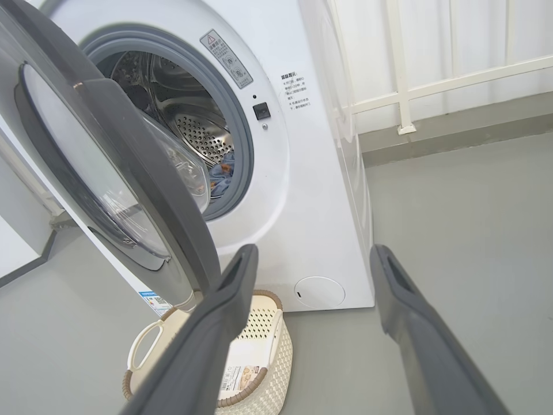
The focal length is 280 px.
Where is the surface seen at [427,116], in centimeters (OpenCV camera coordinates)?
(66.3, -39.9, 117.6)

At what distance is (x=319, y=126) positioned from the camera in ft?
1.272

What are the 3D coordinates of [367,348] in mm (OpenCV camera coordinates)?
(172, 268, 521)

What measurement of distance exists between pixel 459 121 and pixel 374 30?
491 millimetres

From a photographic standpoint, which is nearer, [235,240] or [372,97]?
[235,240]

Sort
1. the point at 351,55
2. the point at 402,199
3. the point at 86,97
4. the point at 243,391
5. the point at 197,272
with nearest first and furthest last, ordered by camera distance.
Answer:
the point at 86,97, the point at 197,272, the point at 243,391, the point at 402,199, the point at 351,55

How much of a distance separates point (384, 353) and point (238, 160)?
0.432m

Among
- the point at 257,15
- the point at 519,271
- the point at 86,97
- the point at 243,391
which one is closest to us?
the point at 86,97

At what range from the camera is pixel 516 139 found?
3.158 feet

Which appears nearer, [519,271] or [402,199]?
[519,271]

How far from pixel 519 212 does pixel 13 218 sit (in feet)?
6.830

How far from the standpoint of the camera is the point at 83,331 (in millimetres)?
900

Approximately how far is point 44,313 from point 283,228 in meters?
1.104

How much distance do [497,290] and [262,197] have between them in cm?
49.5

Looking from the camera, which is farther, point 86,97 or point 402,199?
point 402,199

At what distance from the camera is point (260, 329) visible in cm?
61.1

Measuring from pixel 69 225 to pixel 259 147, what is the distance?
1816mm

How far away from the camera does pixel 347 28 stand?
1.009 meters

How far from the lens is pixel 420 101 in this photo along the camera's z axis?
1151 mm

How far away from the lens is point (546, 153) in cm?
82.6

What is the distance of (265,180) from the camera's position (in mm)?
480

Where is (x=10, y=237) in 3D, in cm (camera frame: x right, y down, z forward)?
(-128.1, 14.3, 143.7)

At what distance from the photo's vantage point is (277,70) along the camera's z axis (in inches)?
14.18
